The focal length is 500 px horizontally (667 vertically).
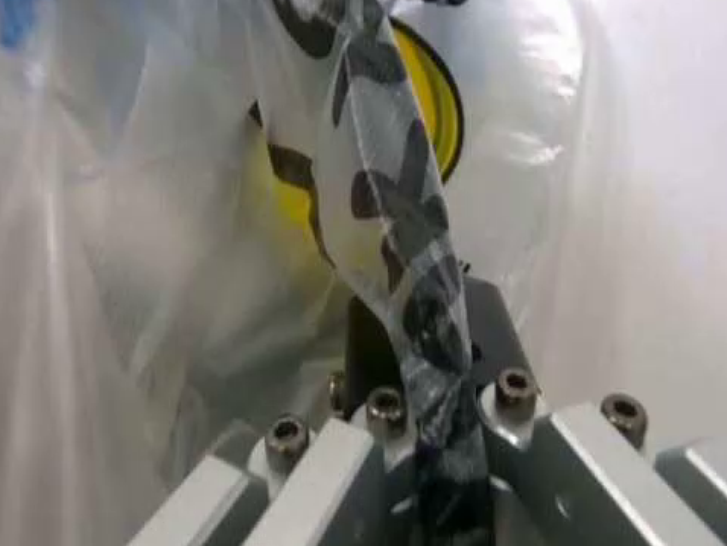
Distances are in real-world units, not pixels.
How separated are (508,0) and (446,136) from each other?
8.5cm

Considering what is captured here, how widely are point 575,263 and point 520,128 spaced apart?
0.325ft

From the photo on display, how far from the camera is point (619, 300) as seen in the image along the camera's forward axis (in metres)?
0.389

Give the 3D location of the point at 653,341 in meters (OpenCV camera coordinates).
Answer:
(0.226, 0.040, 0.384)

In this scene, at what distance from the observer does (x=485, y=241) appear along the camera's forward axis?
0.393 metres

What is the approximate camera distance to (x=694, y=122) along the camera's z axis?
331 mm

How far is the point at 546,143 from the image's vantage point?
0.357 metres

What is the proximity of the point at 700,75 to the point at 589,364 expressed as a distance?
183mm

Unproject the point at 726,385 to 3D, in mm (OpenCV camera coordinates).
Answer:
(269, 63, 365)

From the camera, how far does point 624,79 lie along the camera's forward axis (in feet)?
1.137

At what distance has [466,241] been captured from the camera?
40.1 centimetres

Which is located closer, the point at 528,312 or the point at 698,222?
the point at 698,222

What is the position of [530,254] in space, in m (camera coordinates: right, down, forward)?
(0.127, -0.010, 0.378)

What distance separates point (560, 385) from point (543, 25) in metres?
0.227

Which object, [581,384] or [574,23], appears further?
[581,384]

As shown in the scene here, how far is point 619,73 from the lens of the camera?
347 millimetres

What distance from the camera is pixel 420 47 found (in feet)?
1.266

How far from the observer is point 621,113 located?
0.353 metres

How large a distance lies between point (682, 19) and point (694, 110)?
0.046 metres

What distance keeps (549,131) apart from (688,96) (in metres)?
0.089
